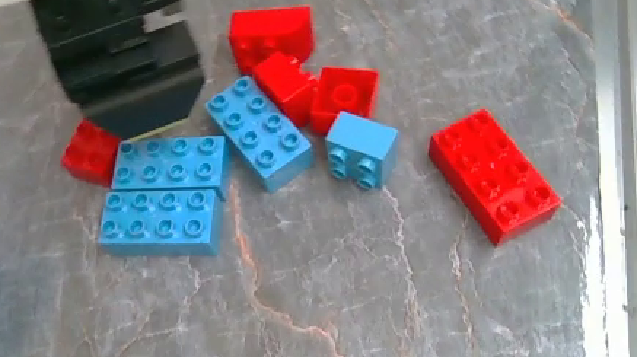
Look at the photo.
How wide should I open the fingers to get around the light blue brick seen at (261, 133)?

3.1 centimetres

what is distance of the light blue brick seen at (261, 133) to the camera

31.8 centimetres

